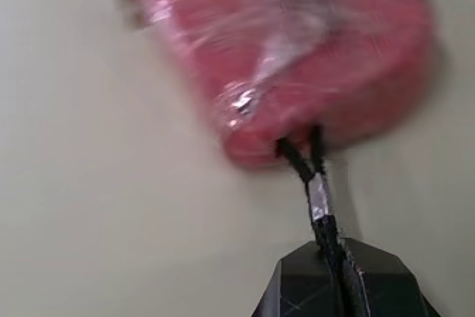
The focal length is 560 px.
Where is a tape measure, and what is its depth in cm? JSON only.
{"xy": [293, 47], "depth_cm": 11.3}
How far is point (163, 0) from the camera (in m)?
0.121
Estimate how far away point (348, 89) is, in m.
0.108
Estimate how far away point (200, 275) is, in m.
0.099
